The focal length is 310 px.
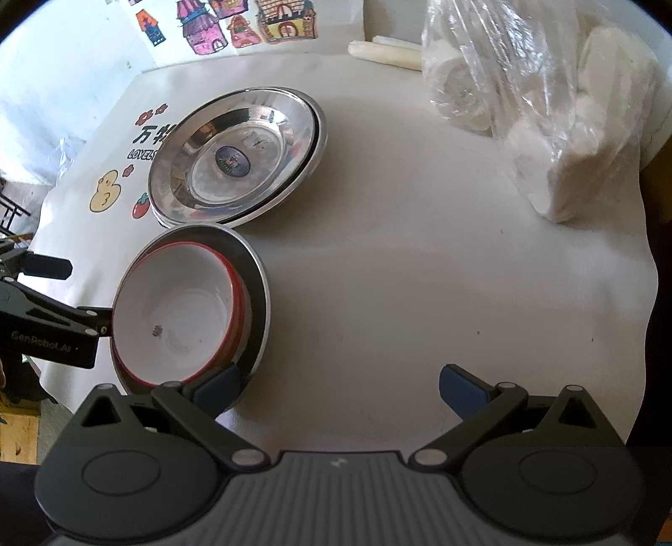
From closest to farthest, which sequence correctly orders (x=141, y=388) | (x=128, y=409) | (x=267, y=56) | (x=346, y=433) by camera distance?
(x=128, y=409), (x=141, y=388), (x=346, y=433), (x=267, y=56)

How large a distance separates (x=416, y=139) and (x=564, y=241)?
0.15 m

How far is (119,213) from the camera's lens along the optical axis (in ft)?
0.90

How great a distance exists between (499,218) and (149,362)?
0.859 ft

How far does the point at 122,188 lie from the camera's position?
287mm

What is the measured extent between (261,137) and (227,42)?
9.44 inches

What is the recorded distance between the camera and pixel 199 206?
240 mm

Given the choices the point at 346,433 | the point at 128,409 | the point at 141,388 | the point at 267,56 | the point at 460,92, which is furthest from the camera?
the point at 267,56

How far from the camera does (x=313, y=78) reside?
29.0 centimetres

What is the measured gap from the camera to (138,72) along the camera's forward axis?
38.5 cm

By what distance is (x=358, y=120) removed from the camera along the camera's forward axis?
260mm

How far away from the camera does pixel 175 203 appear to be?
0.758 feet

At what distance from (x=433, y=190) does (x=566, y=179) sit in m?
0.10

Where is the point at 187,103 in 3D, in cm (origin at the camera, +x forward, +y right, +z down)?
(31.6, -20.1, -24.9)

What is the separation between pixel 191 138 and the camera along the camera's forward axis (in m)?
0.26

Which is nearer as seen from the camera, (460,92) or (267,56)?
(460,92)

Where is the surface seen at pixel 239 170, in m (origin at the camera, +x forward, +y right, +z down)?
(0.251, -0.090, -0.110)

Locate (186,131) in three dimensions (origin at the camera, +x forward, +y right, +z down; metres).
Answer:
(0.254, -0.155, -0.163)

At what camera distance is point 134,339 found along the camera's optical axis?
16.3 centimetres

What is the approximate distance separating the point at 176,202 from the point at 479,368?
267 mm

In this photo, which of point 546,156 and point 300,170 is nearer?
point 546,156

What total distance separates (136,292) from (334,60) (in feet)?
1.09
